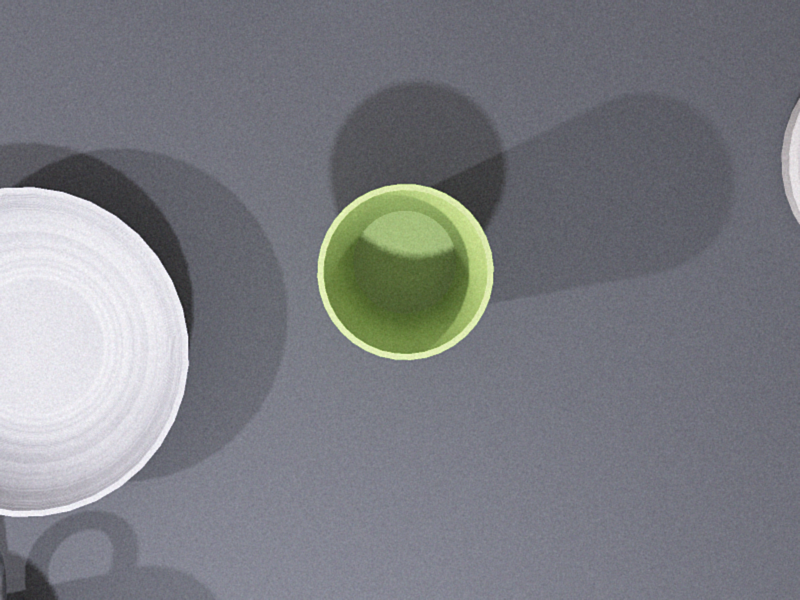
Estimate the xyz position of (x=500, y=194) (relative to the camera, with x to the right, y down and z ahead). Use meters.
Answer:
(0.056, -0.059, 1.395)

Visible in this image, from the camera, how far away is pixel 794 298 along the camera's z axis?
139.9 cm

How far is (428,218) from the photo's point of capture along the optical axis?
4.566 feet

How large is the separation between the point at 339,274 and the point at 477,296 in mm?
82

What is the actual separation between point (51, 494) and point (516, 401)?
0.864 ft

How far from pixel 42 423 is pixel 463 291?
0.25 m

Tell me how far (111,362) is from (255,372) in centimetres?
8.1

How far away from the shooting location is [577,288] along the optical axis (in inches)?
55.06

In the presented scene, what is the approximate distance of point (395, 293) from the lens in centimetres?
139.4

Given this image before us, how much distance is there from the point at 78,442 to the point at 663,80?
383 mm

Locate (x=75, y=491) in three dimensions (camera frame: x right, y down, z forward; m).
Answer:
(-0.177, 0.105, 1.365)

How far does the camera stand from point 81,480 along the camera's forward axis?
1372 mm

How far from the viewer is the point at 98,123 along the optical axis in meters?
1.39

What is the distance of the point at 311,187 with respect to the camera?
54.91 inches

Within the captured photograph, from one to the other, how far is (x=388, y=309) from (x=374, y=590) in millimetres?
159

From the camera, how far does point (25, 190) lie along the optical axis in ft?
4.41

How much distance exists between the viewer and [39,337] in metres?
1.40

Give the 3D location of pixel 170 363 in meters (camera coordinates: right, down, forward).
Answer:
(-0.126, 0.035, 1.366)
